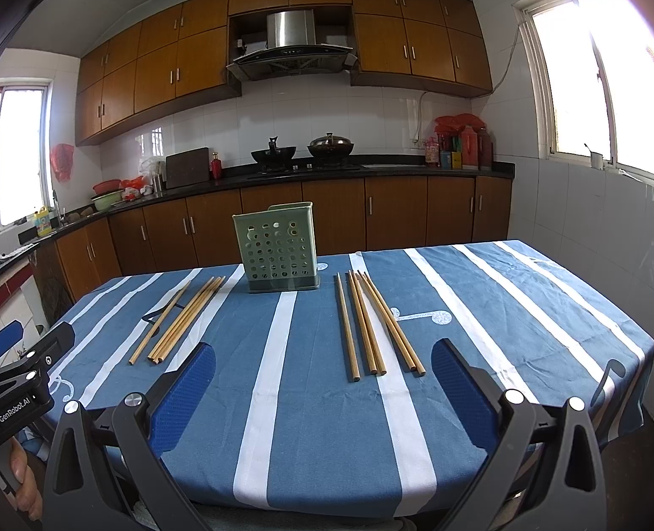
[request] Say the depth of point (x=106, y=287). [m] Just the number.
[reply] 0.550
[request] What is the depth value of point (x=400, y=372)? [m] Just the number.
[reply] 0.257
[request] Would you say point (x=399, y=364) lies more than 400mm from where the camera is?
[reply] Nope.
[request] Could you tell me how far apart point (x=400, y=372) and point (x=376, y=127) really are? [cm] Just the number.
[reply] 205.5
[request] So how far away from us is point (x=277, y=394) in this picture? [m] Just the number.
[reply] 0.242
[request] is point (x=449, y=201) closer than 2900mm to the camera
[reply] Yep.
